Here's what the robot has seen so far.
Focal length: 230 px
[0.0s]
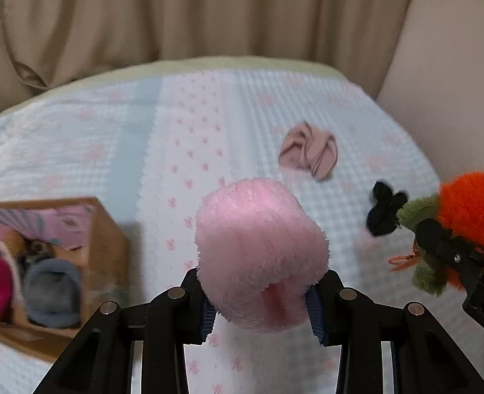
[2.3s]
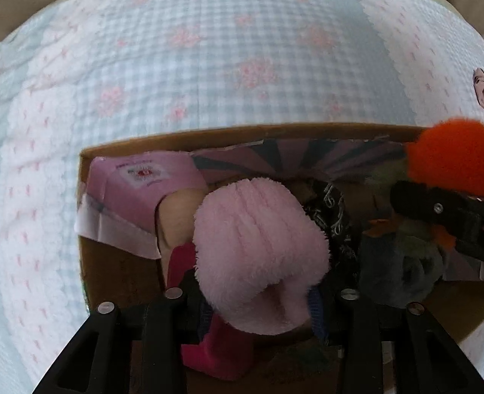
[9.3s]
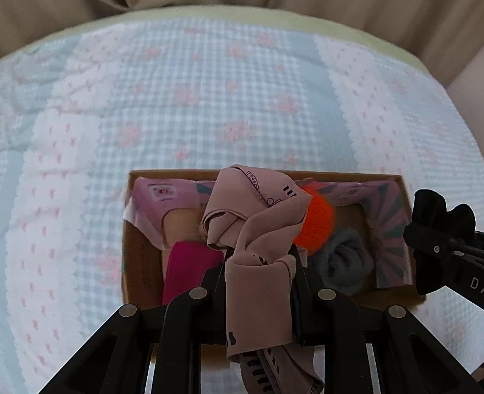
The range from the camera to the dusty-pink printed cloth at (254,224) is 0.091 meters.
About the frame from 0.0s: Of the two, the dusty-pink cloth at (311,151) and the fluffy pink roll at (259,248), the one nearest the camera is the fluffy pink roll.
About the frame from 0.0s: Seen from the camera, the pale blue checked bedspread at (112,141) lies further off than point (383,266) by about 0.125 meters.
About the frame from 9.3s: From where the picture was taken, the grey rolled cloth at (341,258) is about 0.254 meters away.
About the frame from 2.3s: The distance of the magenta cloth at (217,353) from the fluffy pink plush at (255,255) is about 0.091 meters.
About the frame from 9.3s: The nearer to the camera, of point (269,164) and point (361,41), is point (269,164).
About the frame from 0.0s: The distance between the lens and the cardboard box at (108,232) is 0.209 meters.
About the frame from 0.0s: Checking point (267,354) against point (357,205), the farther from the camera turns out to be point (357,205).
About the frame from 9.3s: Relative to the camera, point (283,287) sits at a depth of 0.077 meters.
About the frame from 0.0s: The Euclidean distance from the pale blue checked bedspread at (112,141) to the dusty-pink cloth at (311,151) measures 0.325 meters.
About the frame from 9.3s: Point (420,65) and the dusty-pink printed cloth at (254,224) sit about 0.965 meters from each other.
